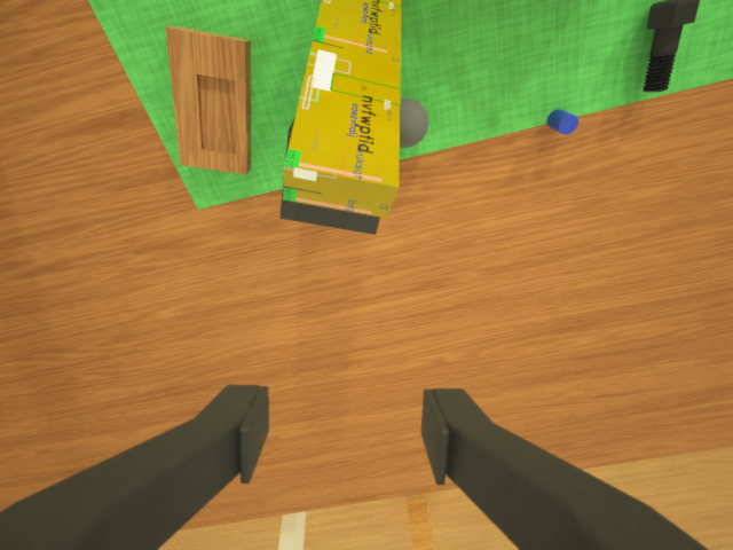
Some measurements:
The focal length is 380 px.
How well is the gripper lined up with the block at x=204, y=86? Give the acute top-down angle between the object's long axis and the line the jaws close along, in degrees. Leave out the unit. 83
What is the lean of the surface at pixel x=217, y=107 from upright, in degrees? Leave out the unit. 90
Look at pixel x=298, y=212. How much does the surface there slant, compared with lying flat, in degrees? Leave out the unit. 0
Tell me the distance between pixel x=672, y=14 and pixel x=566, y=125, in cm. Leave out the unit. 10.5
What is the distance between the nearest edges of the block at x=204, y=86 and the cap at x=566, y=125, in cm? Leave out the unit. 28.7
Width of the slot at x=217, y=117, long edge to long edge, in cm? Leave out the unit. 3.1
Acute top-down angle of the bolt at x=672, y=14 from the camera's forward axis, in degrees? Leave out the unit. 7
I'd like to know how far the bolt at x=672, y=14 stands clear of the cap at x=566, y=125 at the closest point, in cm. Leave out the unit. 6.5
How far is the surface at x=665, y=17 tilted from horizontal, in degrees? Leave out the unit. 60
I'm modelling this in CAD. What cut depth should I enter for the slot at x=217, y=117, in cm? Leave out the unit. 0.6
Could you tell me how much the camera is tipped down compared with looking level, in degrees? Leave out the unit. 56
